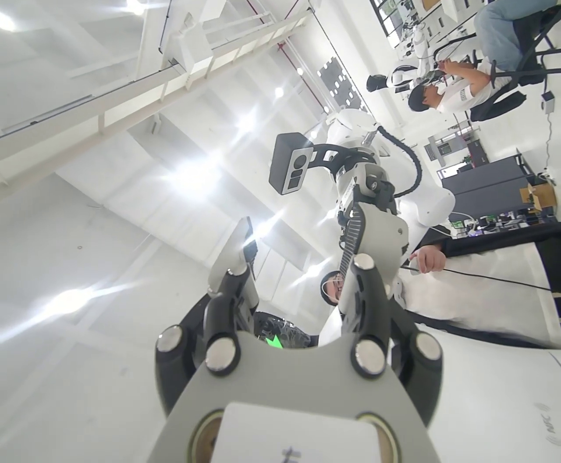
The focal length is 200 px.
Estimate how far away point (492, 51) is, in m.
1.560
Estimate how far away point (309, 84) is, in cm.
749.7
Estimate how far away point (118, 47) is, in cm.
402.2
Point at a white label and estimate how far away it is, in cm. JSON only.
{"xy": [254, 433], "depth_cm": 4.5}
